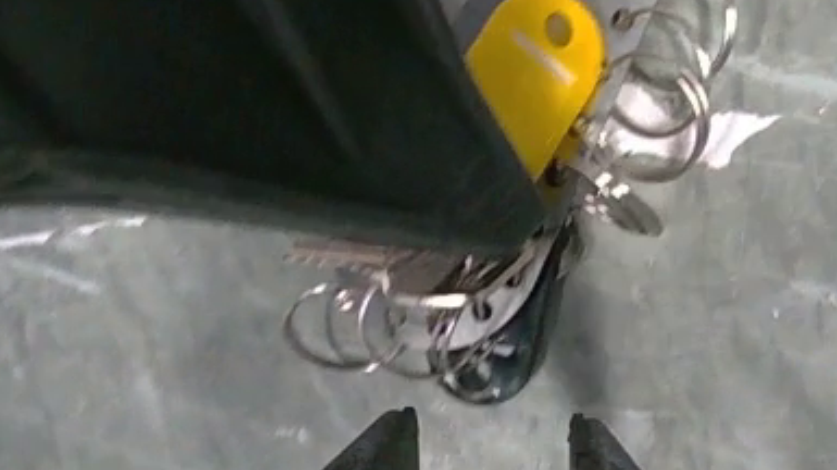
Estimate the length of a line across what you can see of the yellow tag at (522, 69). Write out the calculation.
Actual span ≈ 2.3 cm
Edge pixels: (473, 41), (586, 106)
Apparent span = √((586 - 473)² + (106 - 41)²) = 130 px
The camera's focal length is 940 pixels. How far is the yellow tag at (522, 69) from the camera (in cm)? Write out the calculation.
Depth = focal length · actual span / apparent span = 940 · 2.3 / 130 = 16.6 cm
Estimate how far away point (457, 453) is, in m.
0.191
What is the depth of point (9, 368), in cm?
21.5
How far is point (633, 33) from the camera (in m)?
0.173
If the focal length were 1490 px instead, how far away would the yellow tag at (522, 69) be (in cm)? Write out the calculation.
Depth = focal length · actual span / apparent span = 1490 · 2.3 / 130 = 26.4 cm
